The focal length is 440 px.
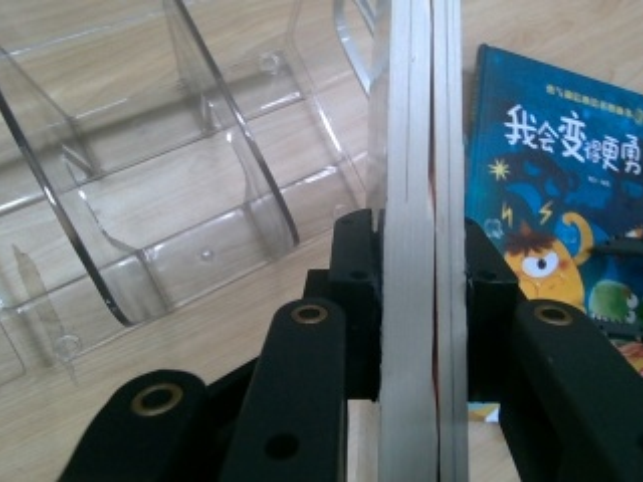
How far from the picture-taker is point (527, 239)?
0.331m

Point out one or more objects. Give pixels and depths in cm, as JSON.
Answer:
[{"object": "rack", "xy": [135, 201], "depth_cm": 30.5}]

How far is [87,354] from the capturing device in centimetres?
29.2

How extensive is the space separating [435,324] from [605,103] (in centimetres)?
38.5

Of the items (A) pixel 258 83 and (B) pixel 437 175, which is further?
(A) pixel 258 83

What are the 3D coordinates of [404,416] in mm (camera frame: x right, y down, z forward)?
(15, 31, 76)

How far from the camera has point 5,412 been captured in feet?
0.922

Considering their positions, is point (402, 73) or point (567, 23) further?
point (567, 23)

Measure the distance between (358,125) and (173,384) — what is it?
0.302 metres

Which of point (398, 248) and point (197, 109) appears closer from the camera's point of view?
point (398, 248)

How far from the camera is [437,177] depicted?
3.33 inches

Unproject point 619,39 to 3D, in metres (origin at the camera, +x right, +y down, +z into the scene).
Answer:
(0.295, -0.200, 0.403)

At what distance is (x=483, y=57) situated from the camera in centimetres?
33.7

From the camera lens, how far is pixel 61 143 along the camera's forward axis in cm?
30.0

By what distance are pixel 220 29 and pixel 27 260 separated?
0.669 ft

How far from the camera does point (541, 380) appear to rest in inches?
2.44

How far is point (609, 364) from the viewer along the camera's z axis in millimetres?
59

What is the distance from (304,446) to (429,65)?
0.248ft
